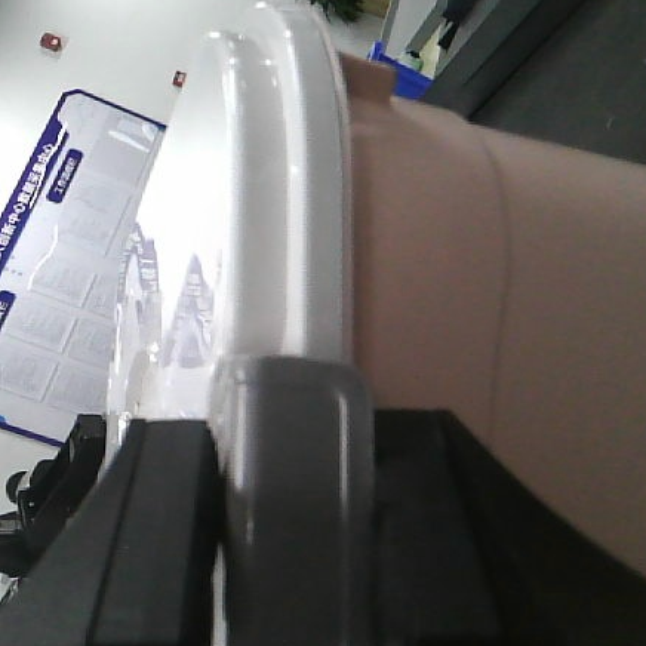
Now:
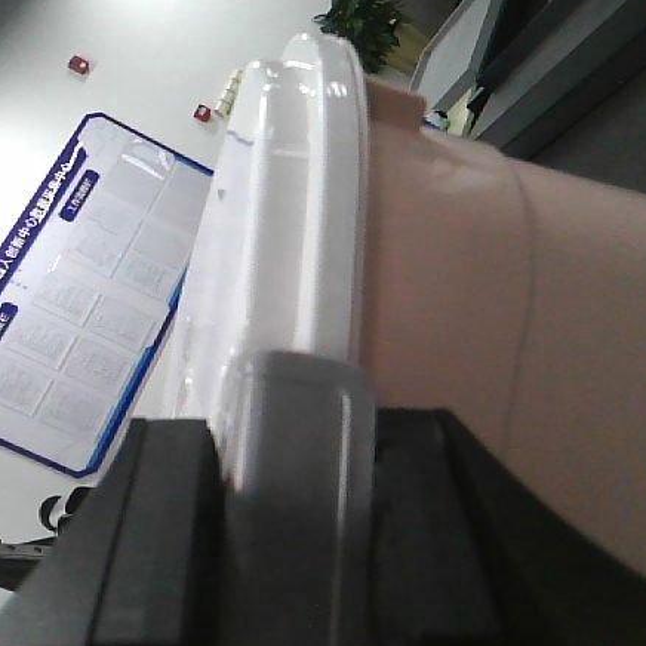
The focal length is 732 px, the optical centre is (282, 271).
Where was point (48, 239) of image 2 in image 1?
[38, 223]
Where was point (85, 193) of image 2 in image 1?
[70, 173]
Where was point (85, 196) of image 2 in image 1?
[70, 176]
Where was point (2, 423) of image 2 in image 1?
[12, 410]
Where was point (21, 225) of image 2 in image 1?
[10, 212]
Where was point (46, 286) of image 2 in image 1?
[41, 270]
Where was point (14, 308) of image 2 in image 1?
[11, 296]
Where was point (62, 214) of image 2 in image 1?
[50, 196]
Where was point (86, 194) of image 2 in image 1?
[72, 174]
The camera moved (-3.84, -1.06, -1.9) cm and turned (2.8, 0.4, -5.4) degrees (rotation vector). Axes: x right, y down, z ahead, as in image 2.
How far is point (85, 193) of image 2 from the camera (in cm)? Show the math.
Same point in image 1: (70, 173)
Lens distortion: small
With the camera's turn undone = (70, 173) rotated by (-2.8, -0.4, 5.4) degrees = (74, 189)
Shift in x = 74 - 85 = -11 px
Pixels from centre = 74 - 282 = -208 px
Depth = (focal length × move right - pixels from centre × move ahead) / shift = (732 × (-3.84) - (-208) × (-1.9)) / (-11) = (-2810.88 - 395.2) / (-11) = -3206.08 / (-11) = 291.5 cm
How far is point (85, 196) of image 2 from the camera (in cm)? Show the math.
Same point in image 1: (70, 176)
Lens distortion: small
With the camera's turn undone = (70, 176) rotated by (-2.8, -0.4, 5.4) degrees = (74, 192)
Shift in x = 74 - 85 = -11 px
Pixels from centre = 74 - 282 = -208 px
Depth = (focal length × move right - pixels from centre × move ahead) / shift = (732 × (-3.84) - (-208) × (-1.9)) / (-11) = (-2810.88 - 395.2) / (-11) = -3206.08 / (-11) = 291.5 cm
